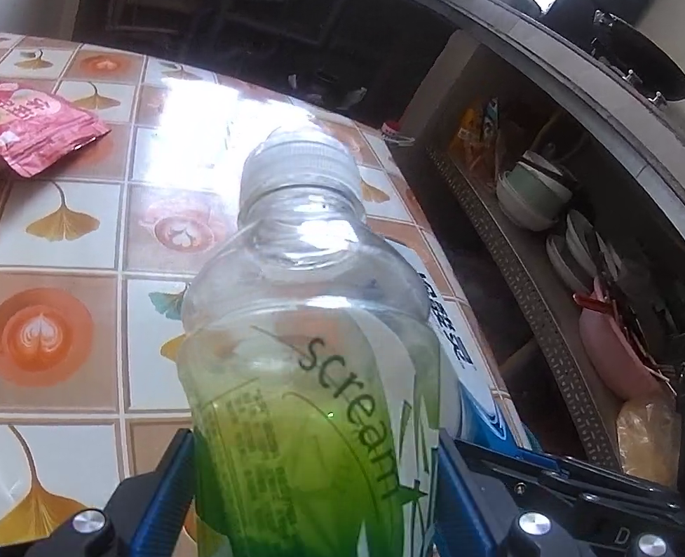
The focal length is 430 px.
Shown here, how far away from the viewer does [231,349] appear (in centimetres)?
8.3

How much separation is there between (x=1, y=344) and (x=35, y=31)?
87.9 centimetres

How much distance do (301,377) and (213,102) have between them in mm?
458

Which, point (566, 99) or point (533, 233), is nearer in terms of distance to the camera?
point (566, 99)

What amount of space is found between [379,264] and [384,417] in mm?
36

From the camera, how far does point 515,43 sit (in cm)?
75.8

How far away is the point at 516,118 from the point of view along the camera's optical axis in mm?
1093

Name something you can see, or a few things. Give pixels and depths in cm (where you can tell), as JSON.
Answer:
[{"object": "blue toothpaste box", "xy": [451, 345]}, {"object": "clear plastic bottle", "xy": [311, 422]}, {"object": "red snack packet", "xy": [4, 116], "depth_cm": 24.0}]

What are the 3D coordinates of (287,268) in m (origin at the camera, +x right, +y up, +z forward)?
(-0.012, 0.002, 0.094)

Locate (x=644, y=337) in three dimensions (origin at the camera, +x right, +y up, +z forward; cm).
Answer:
(56.8, -8.7, 65.6)

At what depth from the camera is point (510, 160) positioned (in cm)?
103.8

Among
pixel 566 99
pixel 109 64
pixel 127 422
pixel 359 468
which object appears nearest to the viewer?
pixel 359 468

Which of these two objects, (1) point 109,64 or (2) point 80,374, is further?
(1) point 109,64

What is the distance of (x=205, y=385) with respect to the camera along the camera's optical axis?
0.083 metres

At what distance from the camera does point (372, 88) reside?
138.9 cm

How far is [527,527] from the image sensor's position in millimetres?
67

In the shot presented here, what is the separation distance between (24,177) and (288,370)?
0.888 feet

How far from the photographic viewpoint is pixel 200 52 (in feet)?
4.184
